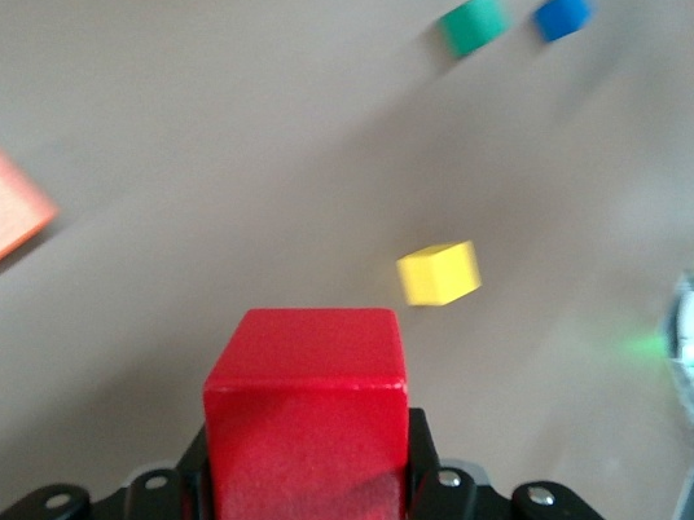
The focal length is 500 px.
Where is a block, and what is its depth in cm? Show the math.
Location: (304, 393)
Endpoints: (206, 430), (407, 427)
Apparent size = √((407 − 206)² + (430 − 427)²) = 201 px
Physical size ≈ 4.9 cm
Depth = focal length × physical size / apparent size = 500 × 4.9 / 201 = 12.2 cm
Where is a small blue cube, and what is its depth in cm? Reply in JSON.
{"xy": [566, 12], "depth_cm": 66.6}
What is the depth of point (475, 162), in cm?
59.7
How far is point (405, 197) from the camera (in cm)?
52.4
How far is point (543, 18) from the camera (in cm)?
69.3
